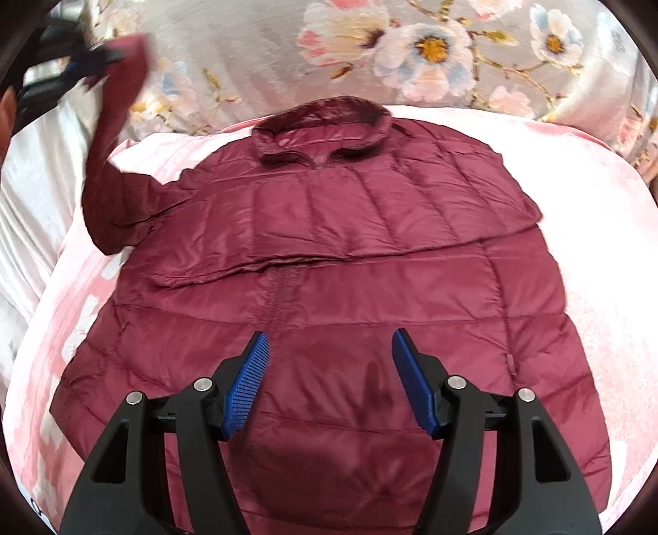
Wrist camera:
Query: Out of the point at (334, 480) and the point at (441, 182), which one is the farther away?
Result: point at (441, 182)
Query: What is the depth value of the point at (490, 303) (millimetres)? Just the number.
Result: 155
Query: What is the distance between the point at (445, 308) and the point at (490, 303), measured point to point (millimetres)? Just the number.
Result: 37
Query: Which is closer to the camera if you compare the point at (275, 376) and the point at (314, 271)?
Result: point at (275, 376)
